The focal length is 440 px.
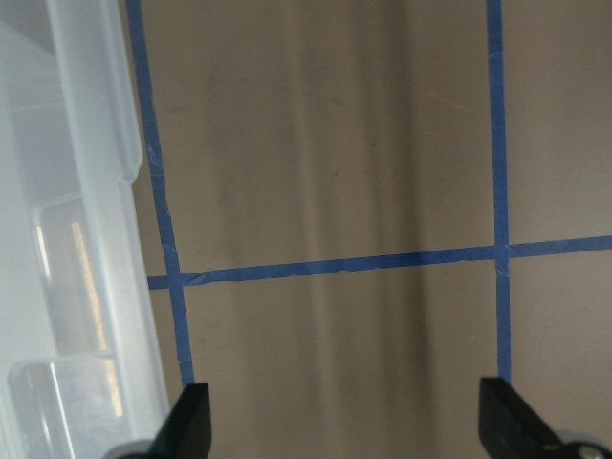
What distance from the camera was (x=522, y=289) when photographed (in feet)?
1.06

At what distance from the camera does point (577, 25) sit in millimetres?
293

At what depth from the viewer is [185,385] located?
338mm

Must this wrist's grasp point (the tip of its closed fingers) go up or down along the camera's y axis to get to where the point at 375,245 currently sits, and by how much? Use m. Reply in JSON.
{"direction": "up", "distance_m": 0.046}

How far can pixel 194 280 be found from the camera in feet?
1.06

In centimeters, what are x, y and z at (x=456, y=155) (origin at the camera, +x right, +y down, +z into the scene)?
(10.3, -5.1, 30.8)

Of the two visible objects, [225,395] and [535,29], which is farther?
[225,395]

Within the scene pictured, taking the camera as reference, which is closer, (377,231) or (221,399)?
(377,231)

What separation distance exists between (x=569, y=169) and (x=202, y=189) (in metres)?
0.26

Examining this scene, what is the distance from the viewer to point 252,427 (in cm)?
34.4

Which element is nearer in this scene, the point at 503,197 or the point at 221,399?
the point at 503,197

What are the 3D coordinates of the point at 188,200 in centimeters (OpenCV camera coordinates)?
(-8.4, -2.1, 31.4)

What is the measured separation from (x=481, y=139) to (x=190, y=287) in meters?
0.23

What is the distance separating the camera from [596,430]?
0.34 m

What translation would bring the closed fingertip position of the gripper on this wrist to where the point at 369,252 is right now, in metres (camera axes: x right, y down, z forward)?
(0.033, -0.041, 0.160)

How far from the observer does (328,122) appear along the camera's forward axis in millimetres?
305

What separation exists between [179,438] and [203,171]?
0.731ft

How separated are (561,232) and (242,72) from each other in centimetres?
25.0

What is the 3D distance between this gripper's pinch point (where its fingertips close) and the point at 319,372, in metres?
0.18

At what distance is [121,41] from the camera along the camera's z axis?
0.30m

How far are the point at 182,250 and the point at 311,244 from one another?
0.305ft

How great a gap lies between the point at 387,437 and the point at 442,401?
0.05 m

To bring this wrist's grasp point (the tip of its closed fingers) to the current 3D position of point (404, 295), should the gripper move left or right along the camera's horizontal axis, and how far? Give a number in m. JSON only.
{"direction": "right", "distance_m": 0.058}

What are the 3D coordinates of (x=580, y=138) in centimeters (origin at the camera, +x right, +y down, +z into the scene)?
(18.8, -6.3, 30.6)

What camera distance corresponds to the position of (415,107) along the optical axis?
11.93 inches
